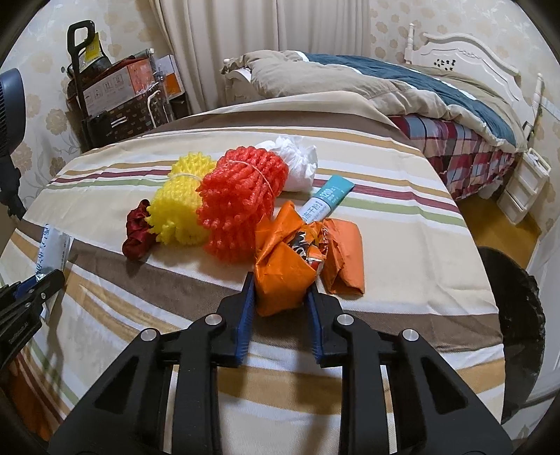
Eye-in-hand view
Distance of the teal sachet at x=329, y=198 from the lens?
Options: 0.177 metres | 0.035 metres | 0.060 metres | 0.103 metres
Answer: 0.177 metres
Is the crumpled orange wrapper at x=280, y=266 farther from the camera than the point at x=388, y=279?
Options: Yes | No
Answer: No
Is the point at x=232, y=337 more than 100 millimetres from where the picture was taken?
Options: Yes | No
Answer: No
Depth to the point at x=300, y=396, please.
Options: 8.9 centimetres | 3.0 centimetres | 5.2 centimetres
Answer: 8.9 centimetres
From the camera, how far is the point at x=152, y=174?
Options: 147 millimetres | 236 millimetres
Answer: 236 millimetres
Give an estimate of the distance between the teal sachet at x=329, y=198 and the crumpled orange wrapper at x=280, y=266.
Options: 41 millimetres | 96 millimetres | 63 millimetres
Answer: 96 millimetres
